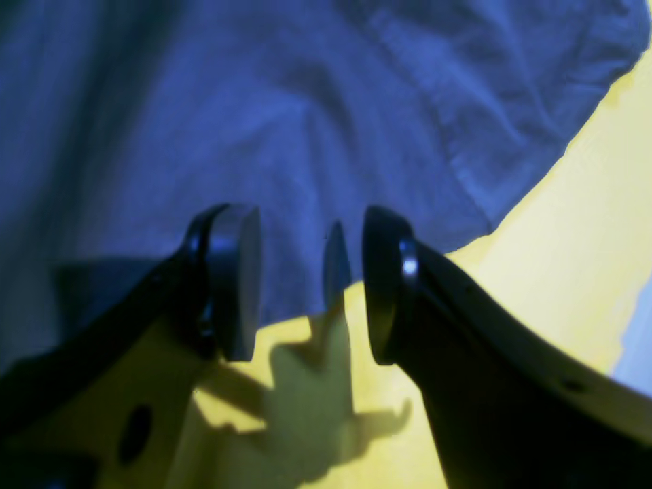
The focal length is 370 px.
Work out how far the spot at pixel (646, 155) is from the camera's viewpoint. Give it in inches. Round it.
The depth is 10 inches.
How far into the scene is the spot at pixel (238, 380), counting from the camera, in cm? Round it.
Depth: 12 centimetres.
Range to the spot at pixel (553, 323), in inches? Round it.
About 9 inches.
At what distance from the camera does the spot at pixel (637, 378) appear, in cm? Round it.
Estimated at 33 centimetres.
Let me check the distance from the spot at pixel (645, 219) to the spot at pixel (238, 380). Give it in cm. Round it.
My estimate is 31 centimetres.
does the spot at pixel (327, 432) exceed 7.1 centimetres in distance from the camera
yes
